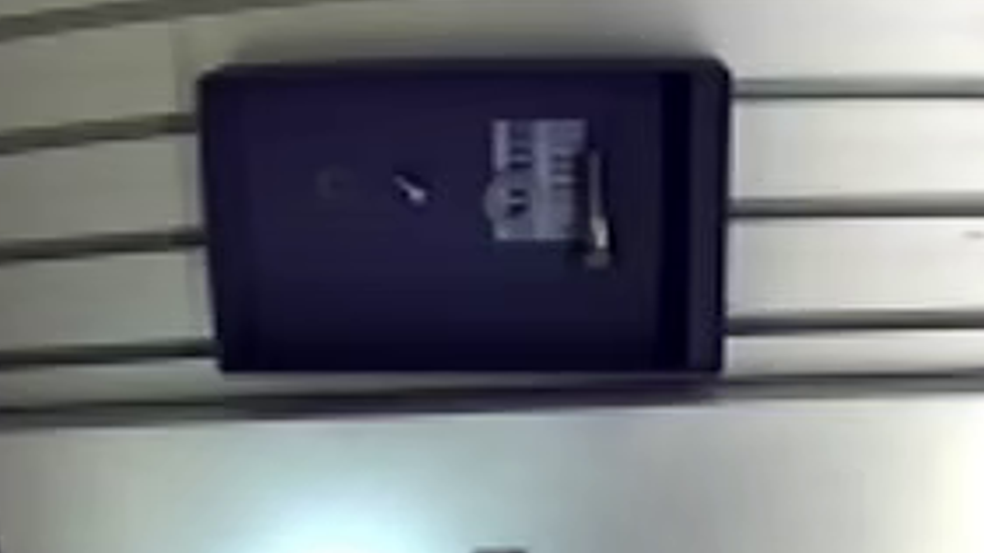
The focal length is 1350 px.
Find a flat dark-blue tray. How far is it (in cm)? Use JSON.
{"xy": [323, 295], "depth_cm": 55.5}
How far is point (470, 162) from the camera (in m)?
0.535
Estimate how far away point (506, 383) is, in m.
0.577
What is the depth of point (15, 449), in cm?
57.2
